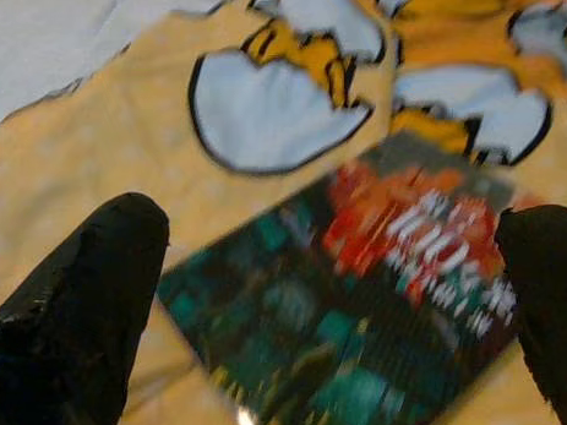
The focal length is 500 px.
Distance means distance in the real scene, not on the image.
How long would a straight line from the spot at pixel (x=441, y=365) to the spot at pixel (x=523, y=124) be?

Looks like 19.0 cm.

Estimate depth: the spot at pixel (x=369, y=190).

About 28.9 cm from the camera.

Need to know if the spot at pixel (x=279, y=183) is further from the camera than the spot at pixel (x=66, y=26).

No

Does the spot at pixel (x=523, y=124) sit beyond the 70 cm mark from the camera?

No

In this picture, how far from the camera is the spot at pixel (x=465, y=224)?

It's about 26.4 cm away.

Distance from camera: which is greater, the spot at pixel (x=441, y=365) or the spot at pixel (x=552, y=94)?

That would be the spot at pixel (x=552, y=94).

